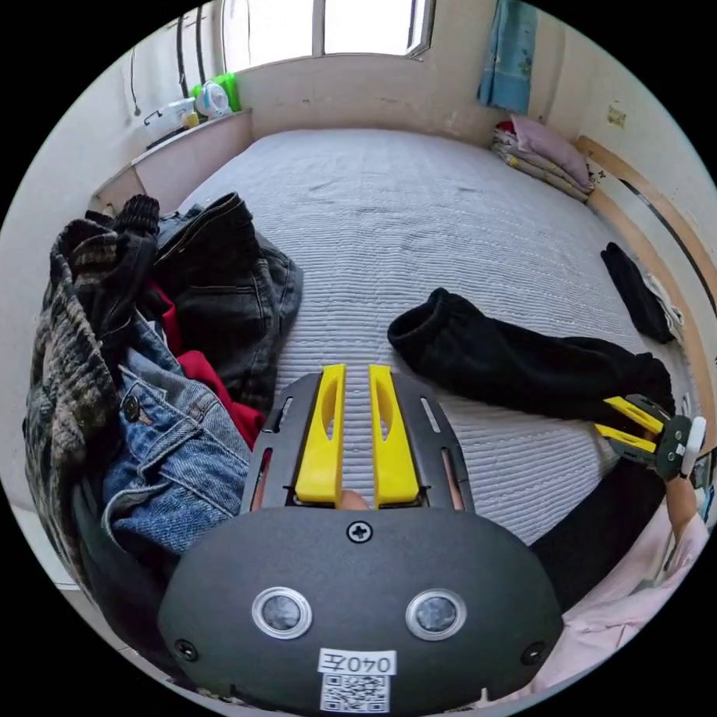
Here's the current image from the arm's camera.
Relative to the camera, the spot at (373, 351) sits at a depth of 0.283 meters.
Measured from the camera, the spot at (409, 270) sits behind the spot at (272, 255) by 0.059 meters.
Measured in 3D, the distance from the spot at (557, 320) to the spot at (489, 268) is 0.171 meters.
